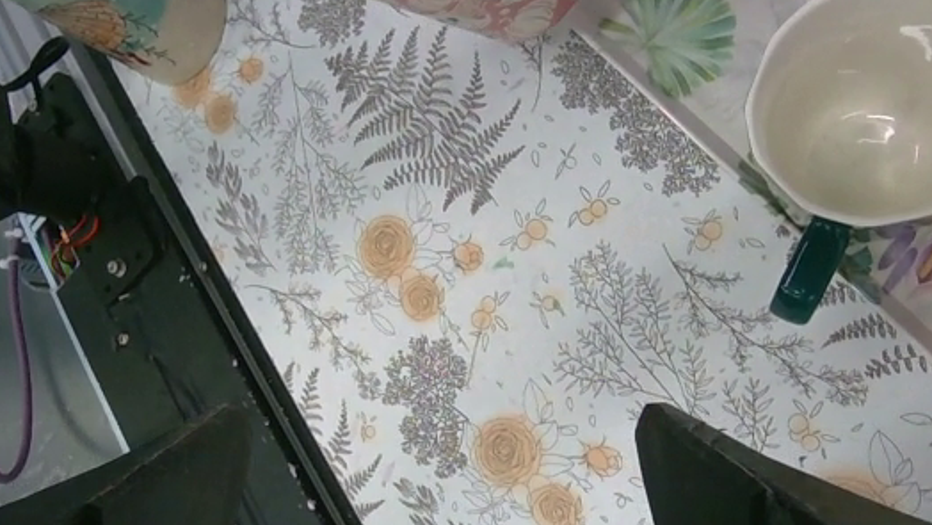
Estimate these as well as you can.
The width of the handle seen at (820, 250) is 1.5cm.
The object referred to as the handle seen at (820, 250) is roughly 3.8cm long.
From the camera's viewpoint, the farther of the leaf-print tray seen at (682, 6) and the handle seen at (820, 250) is the leaf-print tray.
